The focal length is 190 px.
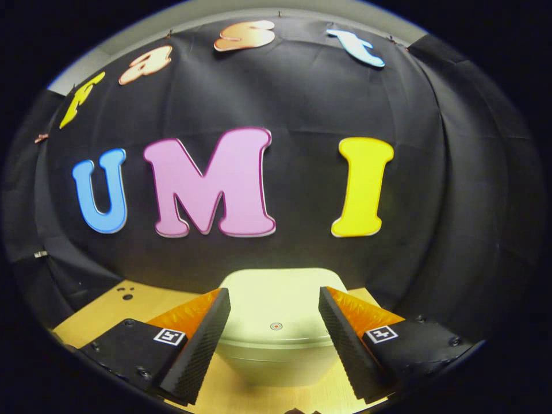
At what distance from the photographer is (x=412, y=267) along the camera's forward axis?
0.508 meters

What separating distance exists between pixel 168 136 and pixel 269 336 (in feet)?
1.702

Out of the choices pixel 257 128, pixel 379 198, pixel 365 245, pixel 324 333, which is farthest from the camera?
pixel 365 245

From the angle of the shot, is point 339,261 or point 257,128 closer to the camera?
point 257,128

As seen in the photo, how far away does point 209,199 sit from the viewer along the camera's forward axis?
0.441 meters

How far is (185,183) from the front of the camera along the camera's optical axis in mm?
427

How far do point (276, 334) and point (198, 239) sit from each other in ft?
1.277

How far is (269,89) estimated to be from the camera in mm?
375

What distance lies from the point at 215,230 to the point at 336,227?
319 millimetres

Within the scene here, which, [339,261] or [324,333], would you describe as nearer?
[324,333]

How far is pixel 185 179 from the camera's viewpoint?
0.424 m

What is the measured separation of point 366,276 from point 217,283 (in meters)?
0.503

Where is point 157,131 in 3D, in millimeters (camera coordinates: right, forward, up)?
(-319, 385, 237)

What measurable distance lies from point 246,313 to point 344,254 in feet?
1.251

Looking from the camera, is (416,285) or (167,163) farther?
(416,285)

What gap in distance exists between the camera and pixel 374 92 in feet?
1.211

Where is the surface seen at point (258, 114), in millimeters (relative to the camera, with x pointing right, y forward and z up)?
(-41, 391, 251)

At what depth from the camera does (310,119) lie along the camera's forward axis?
0.395 m

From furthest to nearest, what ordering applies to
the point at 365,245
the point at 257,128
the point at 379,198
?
1. the point at 365,245
2. the point at 379,198
3. the point at 257,128

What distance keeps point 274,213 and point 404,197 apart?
0.383 metres

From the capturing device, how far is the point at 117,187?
1.342 ft

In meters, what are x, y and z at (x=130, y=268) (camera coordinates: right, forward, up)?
(-0.597, 0.539, -0.281)

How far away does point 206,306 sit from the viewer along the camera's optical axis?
106 mm
